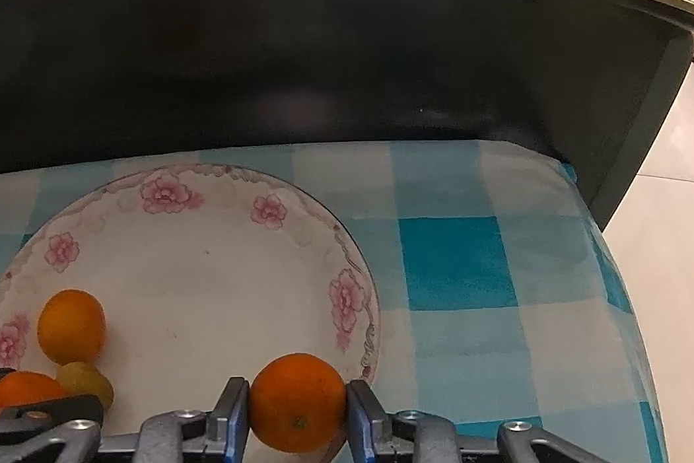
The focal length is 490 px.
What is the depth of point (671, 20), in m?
0.177
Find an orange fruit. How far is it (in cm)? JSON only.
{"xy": [298, 395], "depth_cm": 13.1}
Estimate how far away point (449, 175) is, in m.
0.270
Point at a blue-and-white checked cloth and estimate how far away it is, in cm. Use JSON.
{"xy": [508, 318], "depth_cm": 22.3}
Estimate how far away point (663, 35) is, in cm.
19.4
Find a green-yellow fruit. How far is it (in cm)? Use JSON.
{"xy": [78, 377], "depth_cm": 18.9}
